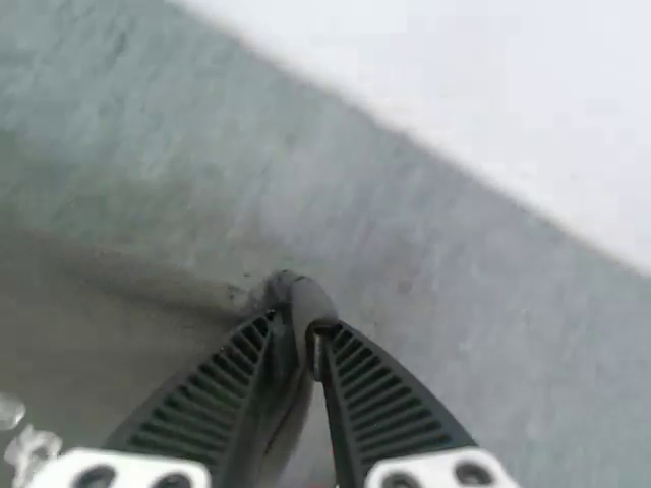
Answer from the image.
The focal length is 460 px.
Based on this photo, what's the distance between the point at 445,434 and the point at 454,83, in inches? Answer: The distance from the point at 445,434 to the point at 454,83 is 11.5 inches.
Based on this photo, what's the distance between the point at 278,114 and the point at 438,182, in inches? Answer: The distance from the point at 278,114 to the point at 438,182 is 5.4 inches.
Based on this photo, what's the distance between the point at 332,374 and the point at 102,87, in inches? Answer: The distance from the point at 332,374 to the point at 102,87 is 9.6 inches.
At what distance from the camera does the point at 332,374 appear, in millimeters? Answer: Looking through the camera, the point at 332,374 is about 105 millimeters away.
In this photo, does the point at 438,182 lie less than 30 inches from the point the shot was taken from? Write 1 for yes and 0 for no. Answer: 1
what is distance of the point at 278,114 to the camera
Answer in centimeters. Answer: In this image, the depth of the point at 278,114 is roughly 31.6 centimeters.
